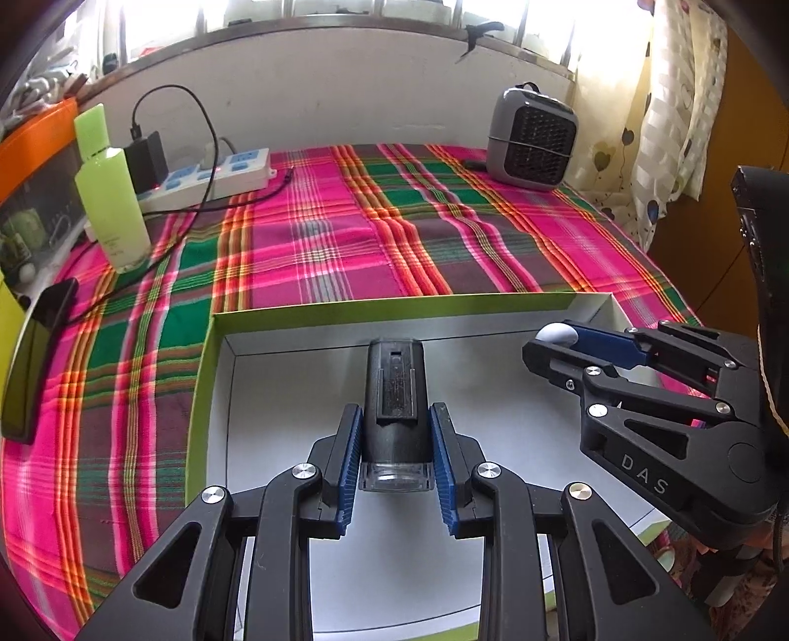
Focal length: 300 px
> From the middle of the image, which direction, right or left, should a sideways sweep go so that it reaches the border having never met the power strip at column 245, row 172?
right
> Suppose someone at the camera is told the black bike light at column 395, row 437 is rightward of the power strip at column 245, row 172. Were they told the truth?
yes
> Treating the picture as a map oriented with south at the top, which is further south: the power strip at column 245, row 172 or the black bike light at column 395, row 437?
the power strip
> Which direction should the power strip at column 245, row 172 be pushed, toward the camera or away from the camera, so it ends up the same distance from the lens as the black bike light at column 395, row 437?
toward the camera
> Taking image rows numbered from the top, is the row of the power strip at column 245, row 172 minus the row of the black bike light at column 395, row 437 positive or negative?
negative
